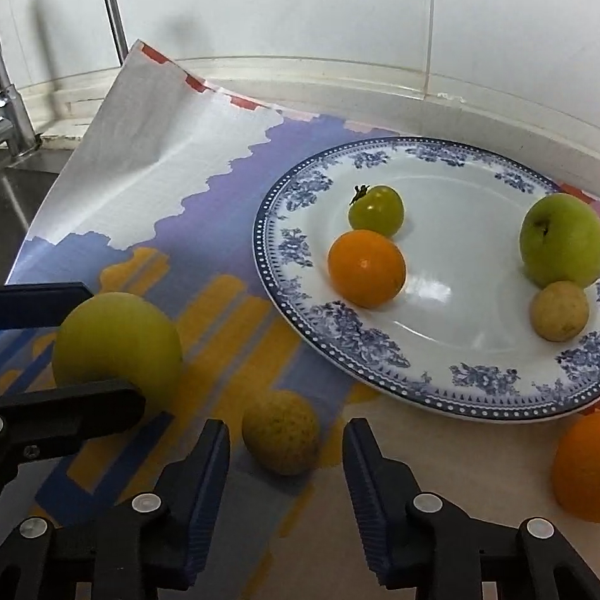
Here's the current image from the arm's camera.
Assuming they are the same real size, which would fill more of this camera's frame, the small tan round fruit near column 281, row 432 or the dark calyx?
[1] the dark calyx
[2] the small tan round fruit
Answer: 2
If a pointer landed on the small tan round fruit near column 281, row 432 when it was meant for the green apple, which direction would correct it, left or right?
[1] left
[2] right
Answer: 2
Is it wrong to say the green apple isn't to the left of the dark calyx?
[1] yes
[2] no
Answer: 2
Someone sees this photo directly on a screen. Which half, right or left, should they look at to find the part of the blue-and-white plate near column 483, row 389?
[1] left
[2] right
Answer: 2
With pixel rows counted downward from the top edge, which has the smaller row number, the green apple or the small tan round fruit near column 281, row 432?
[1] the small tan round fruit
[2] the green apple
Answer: 2
